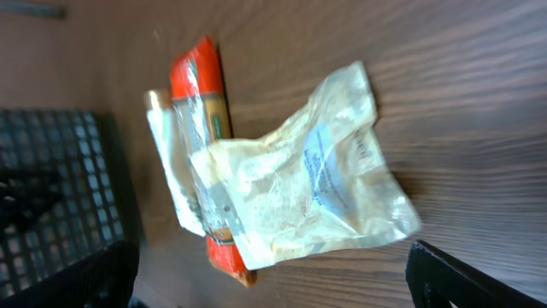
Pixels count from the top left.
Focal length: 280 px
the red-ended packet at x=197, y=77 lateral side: Left.
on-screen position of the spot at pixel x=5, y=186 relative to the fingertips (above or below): Above.
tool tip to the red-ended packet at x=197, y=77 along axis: 25.6 centimeters.
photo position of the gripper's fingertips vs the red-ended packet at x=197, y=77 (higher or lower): Lower.
